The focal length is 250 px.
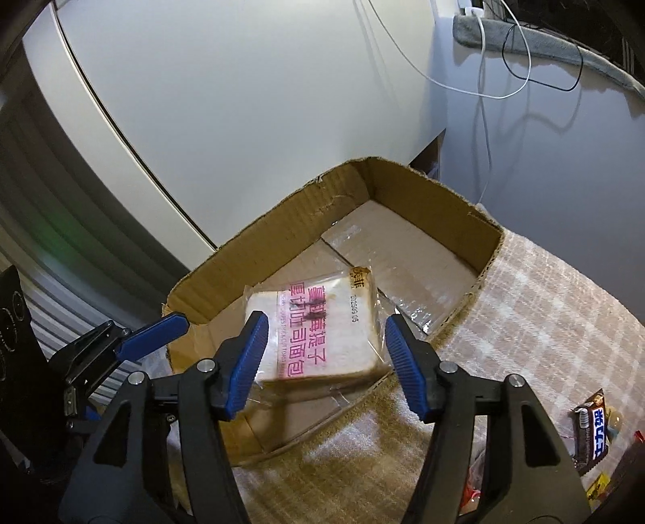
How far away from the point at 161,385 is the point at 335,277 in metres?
0.149

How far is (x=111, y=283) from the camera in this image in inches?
11.84

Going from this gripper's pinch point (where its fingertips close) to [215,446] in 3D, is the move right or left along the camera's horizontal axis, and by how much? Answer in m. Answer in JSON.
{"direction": "left", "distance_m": 0.028}

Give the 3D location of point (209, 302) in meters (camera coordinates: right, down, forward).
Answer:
(-0.119, 0.049, 0.234)

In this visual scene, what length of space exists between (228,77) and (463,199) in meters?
0.250

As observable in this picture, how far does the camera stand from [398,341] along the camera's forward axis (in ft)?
0.322

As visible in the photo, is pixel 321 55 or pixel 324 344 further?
pixel 321 55

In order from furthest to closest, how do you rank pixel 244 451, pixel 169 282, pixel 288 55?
pixel 169 282, pixel 288 55, pixel 244 451

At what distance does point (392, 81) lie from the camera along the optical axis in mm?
349

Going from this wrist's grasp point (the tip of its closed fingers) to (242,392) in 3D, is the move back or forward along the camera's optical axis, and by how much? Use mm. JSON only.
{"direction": "back", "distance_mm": 55}

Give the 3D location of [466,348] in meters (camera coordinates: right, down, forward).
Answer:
(0.112, 0.073, 0.164)

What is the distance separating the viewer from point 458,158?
0.606 meters

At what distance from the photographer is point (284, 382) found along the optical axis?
0.155 m

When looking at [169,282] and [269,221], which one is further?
[169,282]

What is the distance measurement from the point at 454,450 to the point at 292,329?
147 mm

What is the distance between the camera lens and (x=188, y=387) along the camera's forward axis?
0.203 ft

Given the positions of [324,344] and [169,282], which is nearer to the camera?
[324,344]

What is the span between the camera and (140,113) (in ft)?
0.499

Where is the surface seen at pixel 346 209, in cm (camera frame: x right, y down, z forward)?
(2.4, -5.1, 27.1)

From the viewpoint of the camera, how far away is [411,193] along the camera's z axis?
221 millimetres

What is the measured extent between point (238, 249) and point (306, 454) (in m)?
0.191

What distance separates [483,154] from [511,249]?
0.492 meters

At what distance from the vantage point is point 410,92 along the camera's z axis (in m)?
0.394

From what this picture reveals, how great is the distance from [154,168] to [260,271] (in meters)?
0.154

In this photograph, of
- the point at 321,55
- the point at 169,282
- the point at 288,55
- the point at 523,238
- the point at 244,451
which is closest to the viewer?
the point at 244,451

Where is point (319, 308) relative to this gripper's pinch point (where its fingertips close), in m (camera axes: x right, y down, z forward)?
(-0.004, 0.002, 0.052)

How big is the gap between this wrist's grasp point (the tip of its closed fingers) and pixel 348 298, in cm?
5.6
